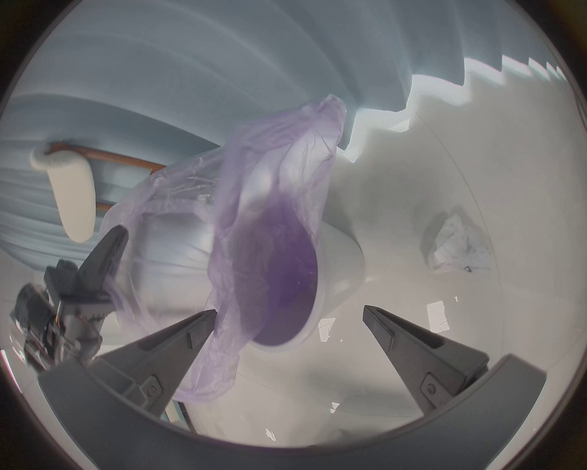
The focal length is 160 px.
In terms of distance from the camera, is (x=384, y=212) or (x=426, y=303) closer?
(x=426, y=303)

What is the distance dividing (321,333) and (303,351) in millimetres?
93

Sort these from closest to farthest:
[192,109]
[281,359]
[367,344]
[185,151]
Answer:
[192,109]
[367,344]
[185,151]
[281,359]

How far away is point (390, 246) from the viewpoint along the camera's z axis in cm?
30.9

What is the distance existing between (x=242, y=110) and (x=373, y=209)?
0.384 metres

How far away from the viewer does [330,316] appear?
14.72 inches

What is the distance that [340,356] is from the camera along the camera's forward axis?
332 millimetres

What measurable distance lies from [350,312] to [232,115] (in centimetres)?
53.6

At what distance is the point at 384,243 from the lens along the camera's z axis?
1.042 ft

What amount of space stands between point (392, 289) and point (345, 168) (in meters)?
0.323

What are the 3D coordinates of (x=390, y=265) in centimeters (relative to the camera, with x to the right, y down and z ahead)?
(21.0, 6.4, 30.3)

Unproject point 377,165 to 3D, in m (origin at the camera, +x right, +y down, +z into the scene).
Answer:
(0.210, -0.173, 0.343)

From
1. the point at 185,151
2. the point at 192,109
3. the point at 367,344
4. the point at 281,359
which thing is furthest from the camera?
the point at 281,359

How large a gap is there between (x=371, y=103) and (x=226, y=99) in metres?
0.345

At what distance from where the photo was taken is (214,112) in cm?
26.7

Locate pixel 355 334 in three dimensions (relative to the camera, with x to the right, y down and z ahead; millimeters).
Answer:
(149, 234, 323)

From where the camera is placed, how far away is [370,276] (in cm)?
32.8

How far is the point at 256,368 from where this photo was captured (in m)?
0.519

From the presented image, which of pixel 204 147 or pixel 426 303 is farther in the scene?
pixel 204 147

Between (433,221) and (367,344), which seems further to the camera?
(367,344)

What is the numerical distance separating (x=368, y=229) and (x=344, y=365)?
348 mm

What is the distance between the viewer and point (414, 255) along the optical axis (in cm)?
27.2

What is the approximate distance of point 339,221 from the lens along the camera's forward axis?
395mm
